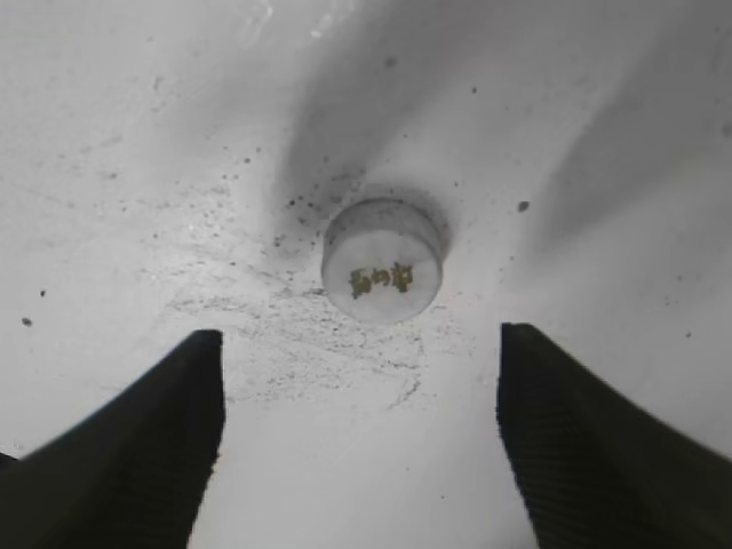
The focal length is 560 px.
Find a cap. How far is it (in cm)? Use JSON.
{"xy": [382, 260], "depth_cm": 12.8}
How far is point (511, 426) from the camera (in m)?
0.111
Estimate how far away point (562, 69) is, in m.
0.113
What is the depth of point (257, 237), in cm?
14.0
